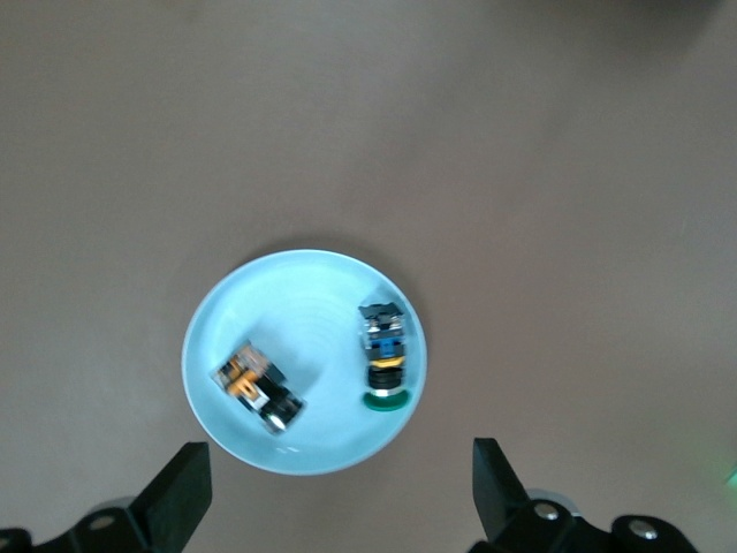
Input: distance from fingertips to the light blue plate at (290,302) (centimetres)? Reply in plain English.
Output: Something like 19.6 cm.
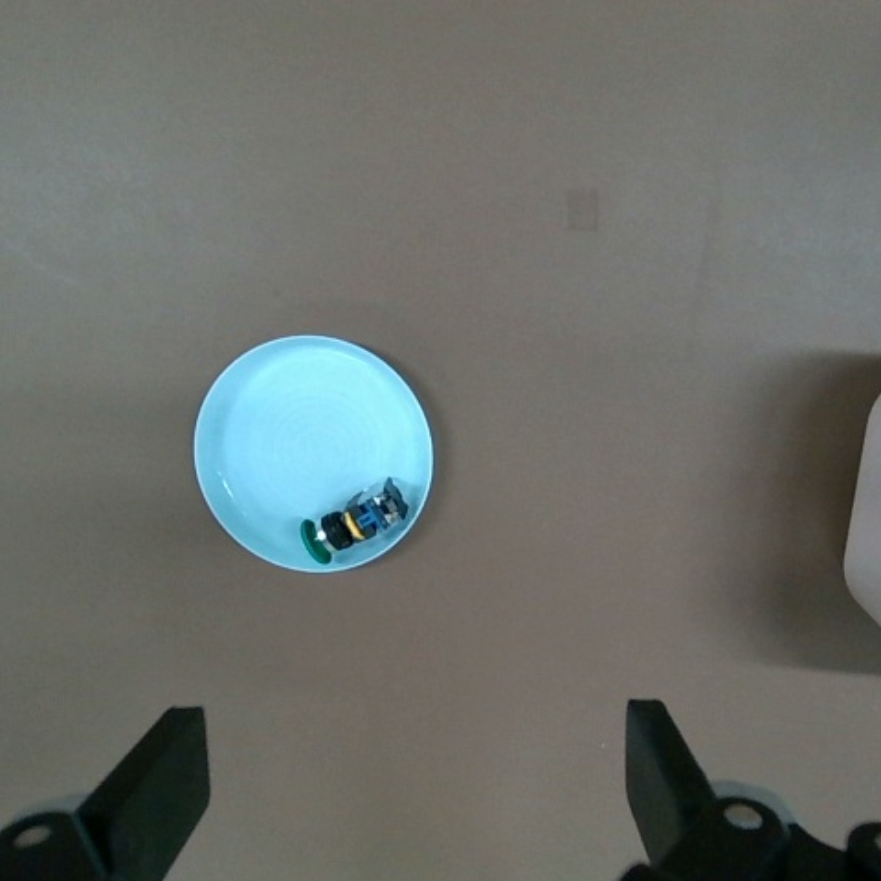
Input: distance from fingertips to the light blue plate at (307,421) (centimetres)? Reply in plain English.
Output: Something like 41.7 cm.
